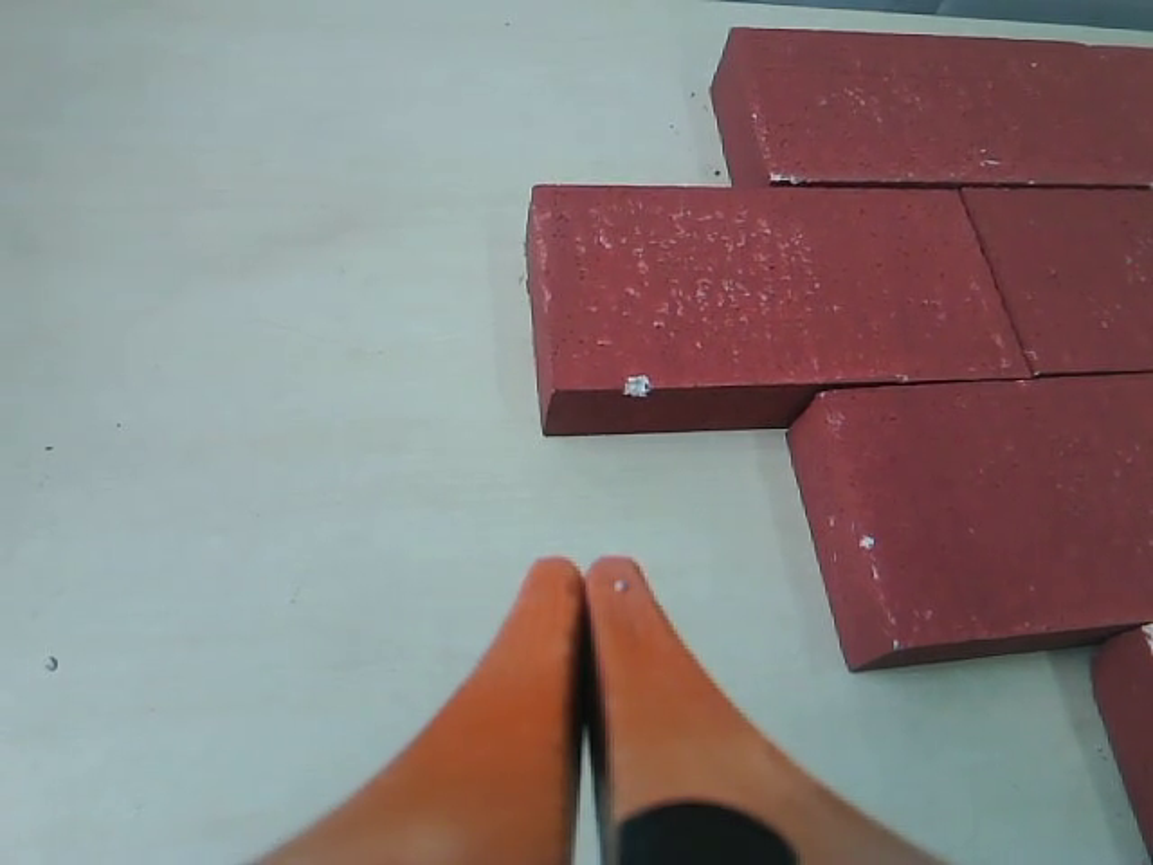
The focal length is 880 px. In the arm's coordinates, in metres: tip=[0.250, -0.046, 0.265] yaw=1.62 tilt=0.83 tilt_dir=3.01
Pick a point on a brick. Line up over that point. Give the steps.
Brick: at (979, 512)
Going straight down, the gripper lands at: (446, 764)
Error right in the image ≈ 0.223 m
Error up in the image ≈ 0.103 m
Image right, in the arm's axes = (cos(yaw), sin(yaw)) = (cos(1.62), sin(1.62)) = (-0.049, 0.999)
Image up, in the arm's axes = (-sin(yaw), cos(yaw)) = (-0.999, -0.049)
Move = error right × image right + error up × image up = 0.223 × (-0.049, 0.999) + 0.103 × (-0.999, -0.049) = (-0.114, 0.218) m
Target = tip + move = (0.250, -0.046) + (-0.114, 0.218) = (0.136, 0.172) m
Length of the move = √((-0.114)² + 0.218²) = 0.246 m
Lined up before moving (within 0.02 m)? 0.246 ≥ 0.02, so no
